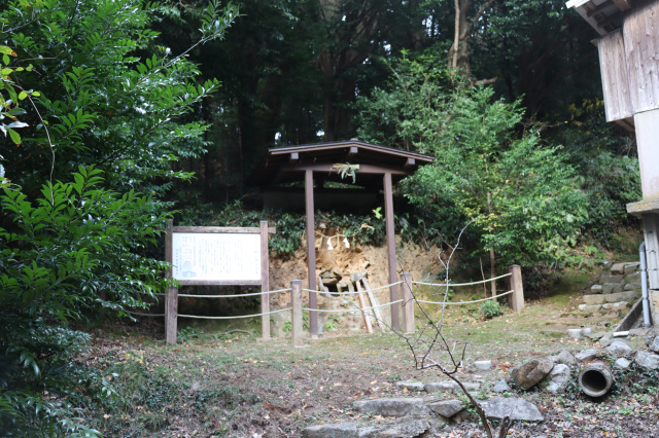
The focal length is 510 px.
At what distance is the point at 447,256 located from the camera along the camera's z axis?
40.7ft

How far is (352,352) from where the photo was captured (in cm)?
800

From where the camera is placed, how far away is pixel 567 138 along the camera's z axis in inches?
584

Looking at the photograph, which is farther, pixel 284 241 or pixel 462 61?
pixel 462 61

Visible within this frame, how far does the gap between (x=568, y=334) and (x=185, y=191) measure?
8.55m

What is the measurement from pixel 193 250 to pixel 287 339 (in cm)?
230

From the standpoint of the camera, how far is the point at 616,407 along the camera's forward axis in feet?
17.4

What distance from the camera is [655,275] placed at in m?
7.57

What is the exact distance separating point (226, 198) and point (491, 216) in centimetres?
654

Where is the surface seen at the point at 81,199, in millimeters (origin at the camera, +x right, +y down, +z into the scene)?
(-1546, -119, 3195)

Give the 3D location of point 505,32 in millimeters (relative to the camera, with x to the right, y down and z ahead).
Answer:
(5122, -5453, 14930)

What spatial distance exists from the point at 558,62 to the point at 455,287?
9.69m

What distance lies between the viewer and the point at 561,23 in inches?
633

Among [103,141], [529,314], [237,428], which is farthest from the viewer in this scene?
[529,314]

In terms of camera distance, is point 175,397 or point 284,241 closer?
point 175,397

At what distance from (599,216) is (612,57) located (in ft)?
20.1

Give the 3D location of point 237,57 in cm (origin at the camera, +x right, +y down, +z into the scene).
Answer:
(-243, -427, 1348)

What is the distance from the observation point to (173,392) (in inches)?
232

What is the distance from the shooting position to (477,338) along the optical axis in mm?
8375

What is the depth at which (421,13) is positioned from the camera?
52.1ft

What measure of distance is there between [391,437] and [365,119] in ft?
34.5

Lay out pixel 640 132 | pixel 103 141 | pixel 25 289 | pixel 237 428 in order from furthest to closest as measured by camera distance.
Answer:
pixel 640 132, pixel 237 428, pixel 103 141, pixel 25 289

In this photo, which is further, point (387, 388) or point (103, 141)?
point (387, 388)
